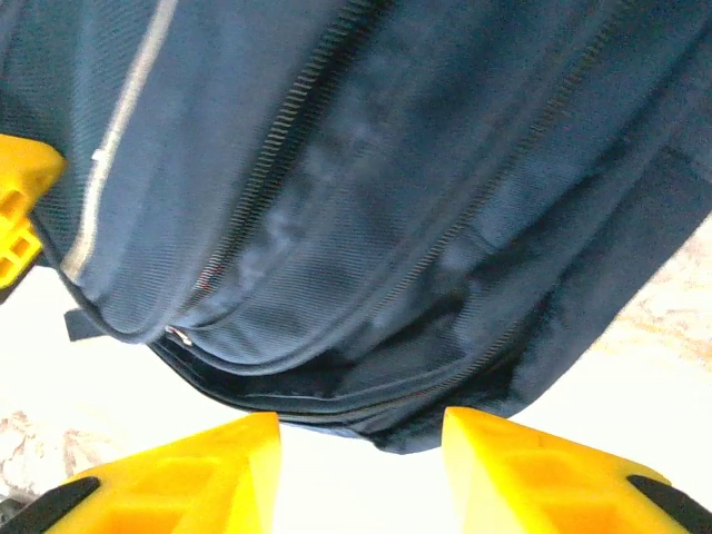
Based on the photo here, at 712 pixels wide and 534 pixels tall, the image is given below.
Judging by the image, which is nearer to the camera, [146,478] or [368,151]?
[146,478]

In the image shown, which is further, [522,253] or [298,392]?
[298,392]

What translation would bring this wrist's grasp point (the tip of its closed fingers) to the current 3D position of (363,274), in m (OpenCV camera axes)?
(0.001, -0.033, 0.058)

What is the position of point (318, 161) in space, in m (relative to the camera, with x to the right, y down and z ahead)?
(-0.013, -0.034, 0.140)

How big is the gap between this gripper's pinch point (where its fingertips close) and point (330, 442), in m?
0.186

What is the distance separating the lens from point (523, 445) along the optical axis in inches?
2.87

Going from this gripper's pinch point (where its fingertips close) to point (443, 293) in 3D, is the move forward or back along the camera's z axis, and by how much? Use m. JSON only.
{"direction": "forward", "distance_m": 0.077}

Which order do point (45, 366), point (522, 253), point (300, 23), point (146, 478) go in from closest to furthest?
point (146, 478), point (300, 23), point (522, 253), point (45, 366)

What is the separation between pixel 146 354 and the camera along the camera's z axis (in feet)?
1.073

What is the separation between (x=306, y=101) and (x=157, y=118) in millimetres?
52

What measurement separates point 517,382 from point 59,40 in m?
0.228

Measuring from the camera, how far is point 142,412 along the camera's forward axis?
0.338 m

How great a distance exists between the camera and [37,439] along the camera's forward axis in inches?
16.14

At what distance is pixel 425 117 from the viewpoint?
13.5cm

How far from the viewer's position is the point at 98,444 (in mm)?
369

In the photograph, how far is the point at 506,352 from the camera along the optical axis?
0.178 metres

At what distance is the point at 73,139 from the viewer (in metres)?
0.173

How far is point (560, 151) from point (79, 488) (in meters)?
0.158

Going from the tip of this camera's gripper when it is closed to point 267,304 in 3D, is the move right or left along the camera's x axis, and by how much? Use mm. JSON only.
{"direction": "left", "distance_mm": 35}

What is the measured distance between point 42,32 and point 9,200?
2.71 inches

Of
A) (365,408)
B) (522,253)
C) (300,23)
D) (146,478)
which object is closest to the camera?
(146,478)

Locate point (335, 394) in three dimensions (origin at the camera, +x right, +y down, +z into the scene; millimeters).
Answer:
(-10, 55, 189)

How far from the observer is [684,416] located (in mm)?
185

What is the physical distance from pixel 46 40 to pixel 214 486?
19.4 cm

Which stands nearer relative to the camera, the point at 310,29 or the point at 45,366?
the point at 310,29

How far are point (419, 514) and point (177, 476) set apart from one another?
8.41 inches

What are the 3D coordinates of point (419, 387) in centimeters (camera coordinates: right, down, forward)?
(2.6, 5.0, 18.0)
